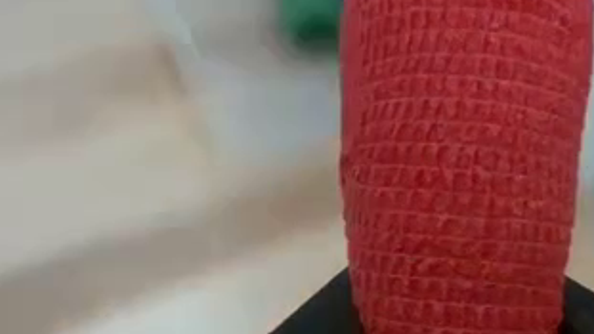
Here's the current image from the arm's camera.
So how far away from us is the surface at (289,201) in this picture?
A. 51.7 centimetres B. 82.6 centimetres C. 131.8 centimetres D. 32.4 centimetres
D
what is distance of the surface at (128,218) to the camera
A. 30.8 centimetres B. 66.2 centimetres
A
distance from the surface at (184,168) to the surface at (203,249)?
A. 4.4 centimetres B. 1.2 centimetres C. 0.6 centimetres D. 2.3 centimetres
A
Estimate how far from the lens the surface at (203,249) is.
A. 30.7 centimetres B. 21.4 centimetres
A
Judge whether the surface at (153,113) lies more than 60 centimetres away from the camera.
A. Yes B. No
B
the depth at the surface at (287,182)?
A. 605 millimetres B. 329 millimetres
B
